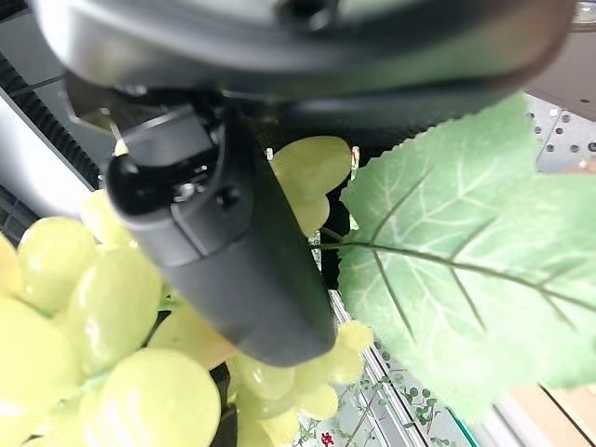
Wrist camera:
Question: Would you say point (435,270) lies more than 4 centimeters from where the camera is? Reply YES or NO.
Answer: YES

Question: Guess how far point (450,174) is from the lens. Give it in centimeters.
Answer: 7.7 centimeters

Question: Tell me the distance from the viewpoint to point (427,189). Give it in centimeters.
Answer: 8.1 centimeters

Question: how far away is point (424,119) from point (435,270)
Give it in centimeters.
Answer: 4.3 centimeters

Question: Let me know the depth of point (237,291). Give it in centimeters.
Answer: 6.6 centimeters

